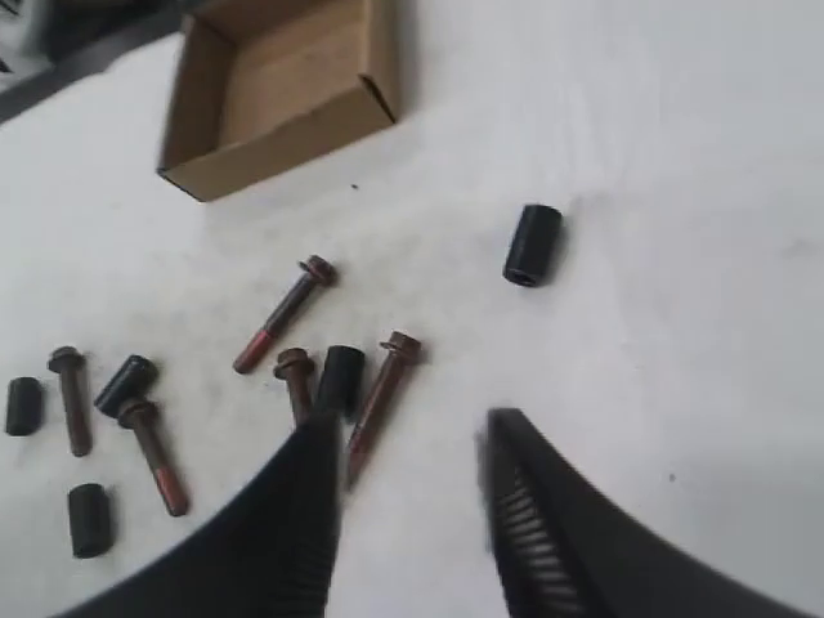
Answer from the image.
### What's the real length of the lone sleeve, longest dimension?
I'd put the lone sleeve at 3.6 centimetres.

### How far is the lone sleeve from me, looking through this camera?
Maybe 27.0 centimetres.

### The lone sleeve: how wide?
Probably around 2.1 centimetres.

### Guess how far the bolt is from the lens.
The depth is 27.9 centimetres.

